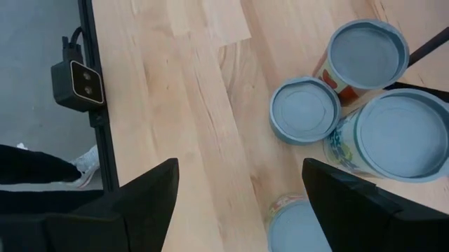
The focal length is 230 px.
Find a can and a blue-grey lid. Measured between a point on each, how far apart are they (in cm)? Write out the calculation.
Can: at (362, 65), depth ≈ 19.7 cm
Blue-grey lid: at (304, 105), depth ≈ 22.1 cm
Gap in the image plane ≈ 5.3 cm
Depth gap = 22.1 - 19.7 = 2.4 cm
Straight-line distance = √(gap in the image plane² + depth gap²) = √(5.3² + 2.4²) = 5.8 cm
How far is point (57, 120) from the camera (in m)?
1.21
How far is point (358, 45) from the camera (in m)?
0.20
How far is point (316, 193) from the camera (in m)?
0.09
